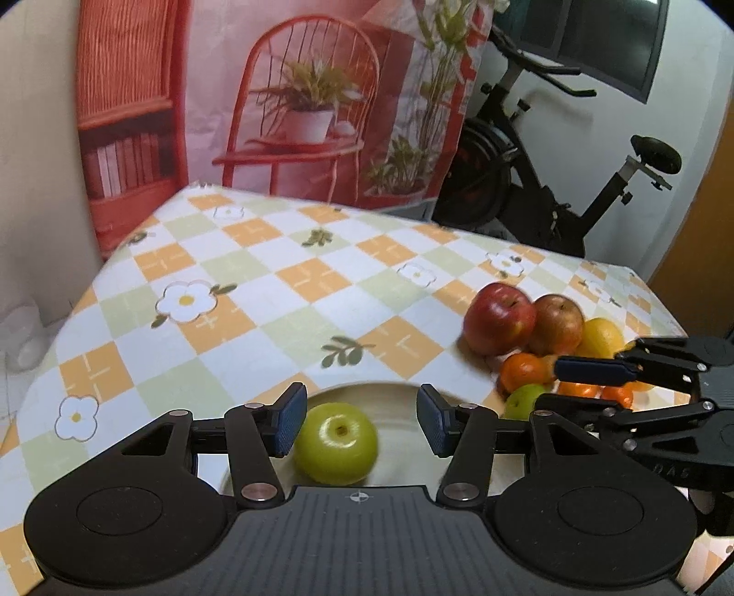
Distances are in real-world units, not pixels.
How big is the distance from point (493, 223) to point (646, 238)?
73.1 centimetres

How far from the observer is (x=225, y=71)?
51.8 cm

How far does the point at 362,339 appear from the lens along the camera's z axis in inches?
11.23

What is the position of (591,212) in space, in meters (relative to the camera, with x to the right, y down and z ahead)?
(0.840, -0.352, 1.007)

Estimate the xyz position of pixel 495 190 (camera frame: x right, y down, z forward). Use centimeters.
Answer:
(54.9, -48.7, 126.4)

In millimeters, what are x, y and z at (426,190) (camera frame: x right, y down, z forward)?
(261, -466, 1278)

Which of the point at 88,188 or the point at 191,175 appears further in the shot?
the point at 191,175

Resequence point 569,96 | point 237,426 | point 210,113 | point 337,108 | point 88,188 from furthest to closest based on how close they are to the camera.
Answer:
point 569,96, point 337,108, point 210,113, point 88,188, point 237,426

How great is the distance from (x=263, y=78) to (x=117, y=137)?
1.068ft

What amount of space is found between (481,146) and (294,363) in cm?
130.0

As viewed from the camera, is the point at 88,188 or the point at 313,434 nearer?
the point at 313,434

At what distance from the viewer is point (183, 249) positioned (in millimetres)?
331

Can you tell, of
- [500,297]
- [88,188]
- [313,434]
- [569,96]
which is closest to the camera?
[313,434]

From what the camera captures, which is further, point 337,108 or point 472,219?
point 472,219

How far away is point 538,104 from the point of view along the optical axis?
119.0 centimetres

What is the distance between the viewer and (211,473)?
17.3cm

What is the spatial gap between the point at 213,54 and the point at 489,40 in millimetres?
1110

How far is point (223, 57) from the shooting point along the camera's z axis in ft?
1.61

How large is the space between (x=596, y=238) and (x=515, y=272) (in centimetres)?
119.8

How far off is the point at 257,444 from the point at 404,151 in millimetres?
1132

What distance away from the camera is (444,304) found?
0.34 metres

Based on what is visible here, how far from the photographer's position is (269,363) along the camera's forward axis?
24.6 centimetres

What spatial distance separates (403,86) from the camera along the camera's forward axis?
2.836ft
